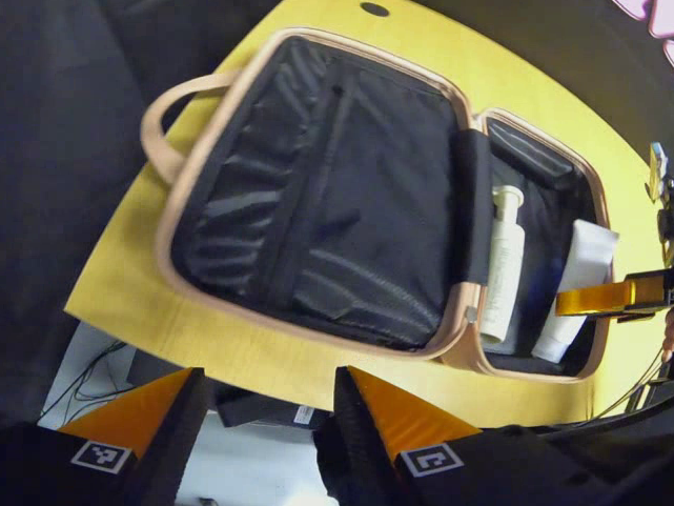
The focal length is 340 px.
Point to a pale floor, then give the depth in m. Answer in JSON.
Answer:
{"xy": [254, 480], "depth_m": 0.873}

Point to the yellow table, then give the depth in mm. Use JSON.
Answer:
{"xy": [192, 332], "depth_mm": 256}

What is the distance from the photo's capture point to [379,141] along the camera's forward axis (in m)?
0.297

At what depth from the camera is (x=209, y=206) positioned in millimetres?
227

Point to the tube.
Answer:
(572, 278)

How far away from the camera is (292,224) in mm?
253

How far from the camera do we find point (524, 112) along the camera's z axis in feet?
1.624

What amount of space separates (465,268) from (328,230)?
0.378ft

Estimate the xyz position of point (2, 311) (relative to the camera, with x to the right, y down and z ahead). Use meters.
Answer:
(-0.718, 0.179, 0.463)

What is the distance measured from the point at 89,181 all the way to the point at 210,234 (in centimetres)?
58.7

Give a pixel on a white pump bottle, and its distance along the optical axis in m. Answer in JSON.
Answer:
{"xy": [505, 259], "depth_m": 0.317}

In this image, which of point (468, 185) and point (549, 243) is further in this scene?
point (549, 243)

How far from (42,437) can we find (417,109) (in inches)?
15.18

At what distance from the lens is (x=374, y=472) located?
2.83 inches

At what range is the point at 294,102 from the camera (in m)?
0.281

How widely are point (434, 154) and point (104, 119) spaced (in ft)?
1.985

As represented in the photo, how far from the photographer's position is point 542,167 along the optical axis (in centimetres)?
39.0

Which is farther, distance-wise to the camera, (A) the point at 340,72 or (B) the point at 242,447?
(B) the point at 242,447

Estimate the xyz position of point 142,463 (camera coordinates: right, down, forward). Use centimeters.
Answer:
(-4.5, 6.3, 6.0)

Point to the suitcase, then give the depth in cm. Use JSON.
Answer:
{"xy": [328, 196], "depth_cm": 26.9}

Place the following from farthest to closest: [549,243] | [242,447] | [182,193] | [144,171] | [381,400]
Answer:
[242,447], [549,243], [144,171], [182,193], [381,400]

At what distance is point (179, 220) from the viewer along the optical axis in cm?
20.9
